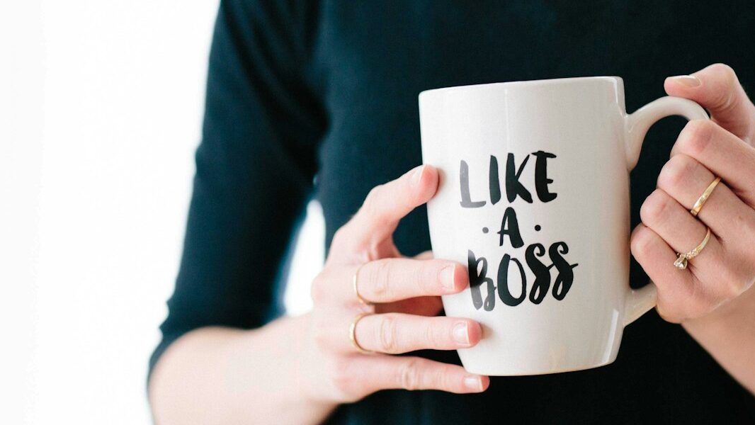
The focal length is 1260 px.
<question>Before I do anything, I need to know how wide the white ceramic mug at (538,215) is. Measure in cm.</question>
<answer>8.2 cm.</answer>
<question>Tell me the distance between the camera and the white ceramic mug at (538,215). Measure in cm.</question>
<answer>51.5 cm.</answer>
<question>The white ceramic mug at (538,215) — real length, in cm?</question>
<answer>12.0 cm.</answer>
